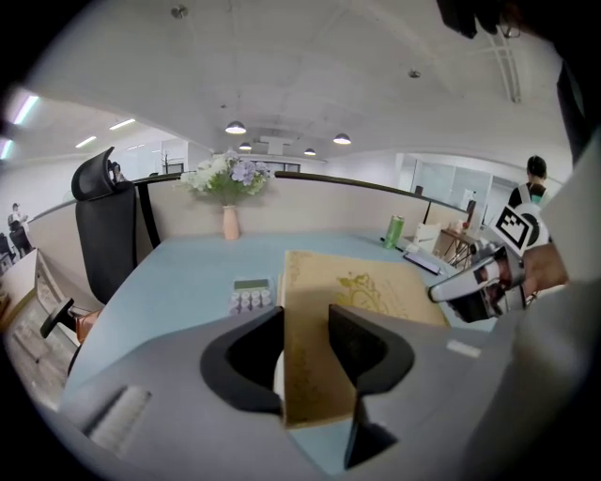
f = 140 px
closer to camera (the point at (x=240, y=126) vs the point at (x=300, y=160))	The point at (x=240, y=126)
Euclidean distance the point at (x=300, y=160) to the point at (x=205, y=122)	4.3 m
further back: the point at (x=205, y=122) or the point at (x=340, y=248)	The point at (x=205, y=122)
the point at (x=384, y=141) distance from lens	3.4 m
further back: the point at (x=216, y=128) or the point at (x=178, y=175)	The point at (x=216, y=128)
